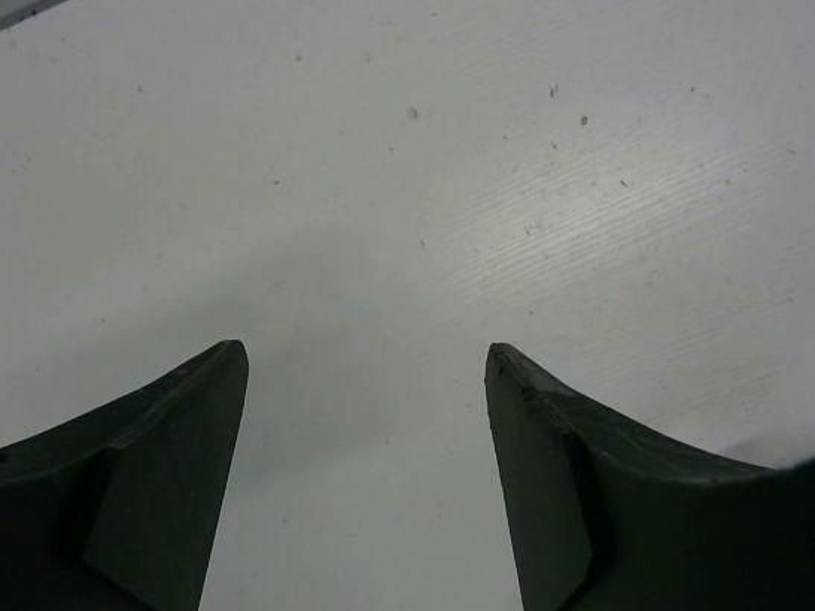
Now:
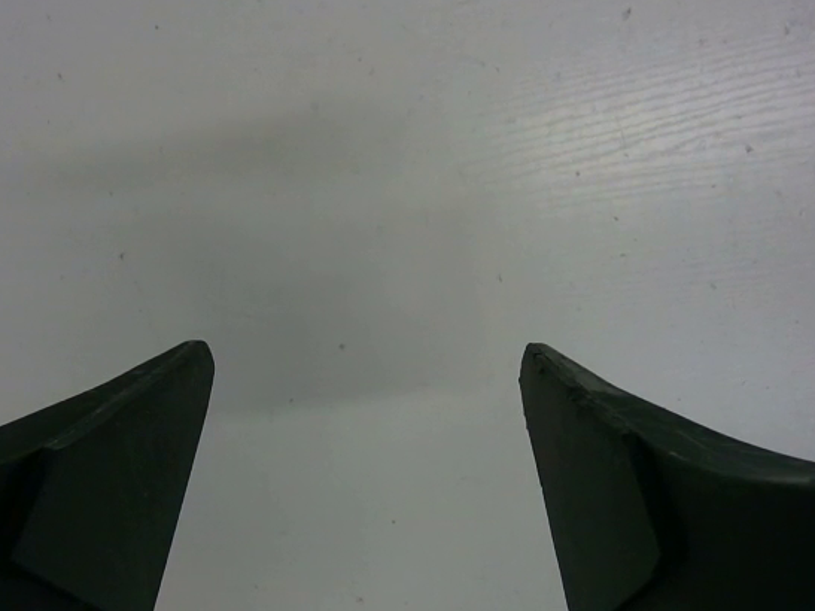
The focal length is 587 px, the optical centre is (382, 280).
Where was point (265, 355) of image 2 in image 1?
[226, 546]
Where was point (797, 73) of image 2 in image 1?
[544, 259]
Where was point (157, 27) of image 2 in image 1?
[99, 323]
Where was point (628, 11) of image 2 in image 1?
[420, 244]
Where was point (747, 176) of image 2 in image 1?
[535, 332]
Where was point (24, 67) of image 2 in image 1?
[4, 371]
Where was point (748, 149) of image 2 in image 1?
[530, 314]
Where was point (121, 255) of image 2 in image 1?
hidden
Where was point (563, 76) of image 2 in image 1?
[390, 295]
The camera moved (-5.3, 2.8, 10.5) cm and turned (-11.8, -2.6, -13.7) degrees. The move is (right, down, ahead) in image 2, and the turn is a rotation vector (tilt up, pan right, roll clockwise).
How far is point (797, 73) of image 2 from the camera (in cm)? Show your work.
Match in image 1: (544, 259)
Lens distortion: too large to triangulate
Estimated depth ≈ 25.1 cm
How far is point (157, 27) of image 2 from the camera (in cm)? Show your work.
Match in image 1: (99, 323)
Lens distortion: small
Without the rotation = (99, 323) rotated by (11.8, 2.6, 13.7) degrees = (139, 138)
Parallax in y = 138 - 27 = 111 px
Pixels from centre = 138 - 280 = -142 px
Depth = (focal length · move down - pixels from centre · move ahead) / parallax = (587 · 2.8 - (-142) · 10.5) / 111 = (1643.6 - (-1491)) / 111 = 3134.6 / 111 = 28.2 cm
